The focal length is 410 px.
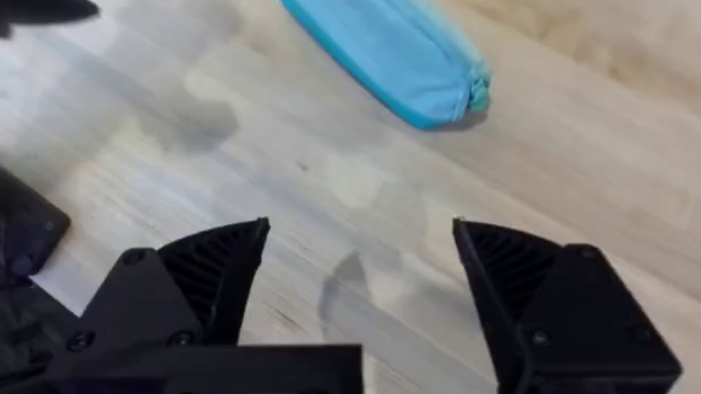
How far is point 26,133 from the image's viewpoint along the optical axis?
0.45 m

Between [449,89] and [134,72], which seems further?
[134,72]

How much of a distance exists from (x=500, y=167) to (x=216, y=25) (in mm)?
320

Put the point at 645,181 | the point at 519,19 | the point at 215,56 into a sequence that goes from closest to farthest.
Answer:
the point at 645,181, the point at 519,19, the point at 215,56

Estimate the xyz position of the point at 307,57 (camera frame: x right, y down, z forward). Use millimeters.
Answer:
(-42, -139, 409)

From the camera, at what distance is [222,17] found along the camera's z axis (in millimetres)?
429

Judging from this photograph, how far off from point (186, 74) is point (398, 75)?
0.23m

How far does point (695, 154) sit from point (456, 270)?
0.743 ft

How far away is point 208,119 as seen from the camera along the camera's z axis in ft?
1.37

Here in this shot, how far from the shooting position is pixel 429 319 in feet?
1.18

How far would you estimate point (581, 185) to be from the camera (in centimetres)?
35.7

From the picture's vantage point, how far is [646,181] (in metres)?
0.35

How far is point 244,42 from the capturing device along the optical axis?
422 millimetres

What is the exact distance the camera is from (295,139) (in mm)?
401

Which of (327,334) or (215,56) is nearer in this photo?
(327,334)

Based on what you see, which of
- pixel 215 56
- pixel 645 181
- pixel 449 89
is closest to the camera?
pixel 449 89

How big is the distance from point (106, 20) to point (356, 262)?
0.38m

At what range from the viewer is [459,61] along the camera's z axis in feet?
1.01

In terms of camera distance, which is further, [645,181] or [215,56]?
[215,56]

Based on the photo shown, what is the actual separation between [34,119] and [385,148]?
1.248ft

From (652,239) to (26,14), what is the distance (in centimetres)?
47.5

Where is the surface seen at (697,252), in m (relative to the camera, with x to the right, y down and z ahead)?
(0.287, 0.046, 0.336)

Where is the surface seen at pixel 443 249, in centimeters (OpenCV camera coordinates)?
(8.3, 4.7, 36.6)
